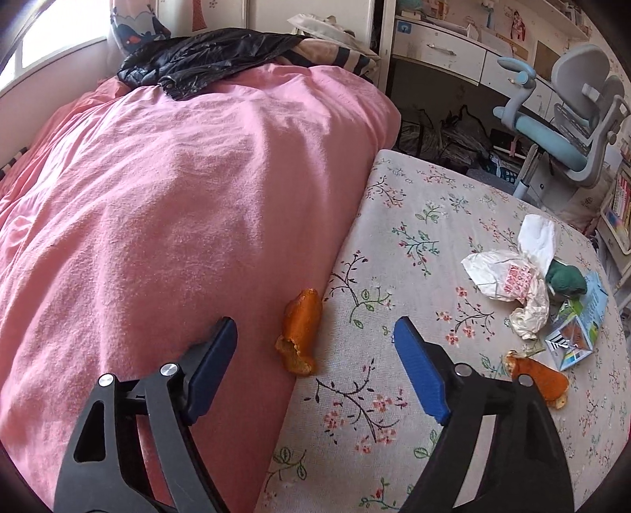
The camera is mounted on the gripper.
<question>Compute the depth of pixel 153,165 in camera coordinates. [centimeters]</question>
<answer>14.1</answer>
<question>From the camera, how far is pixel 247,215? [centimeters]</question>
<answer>14.5</answer>
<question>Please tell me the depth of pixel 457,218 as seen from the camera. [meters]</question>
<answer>0.230</answer>
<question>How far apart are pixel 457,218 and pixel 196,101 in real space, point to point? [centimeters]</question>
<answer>38.9</answer>
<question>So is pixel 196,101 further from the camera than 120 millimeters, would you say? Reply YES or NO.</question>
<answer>YES.</answer>
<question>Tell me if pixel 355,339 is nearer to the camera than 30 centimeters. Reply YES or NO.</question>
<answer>YES.</answer>
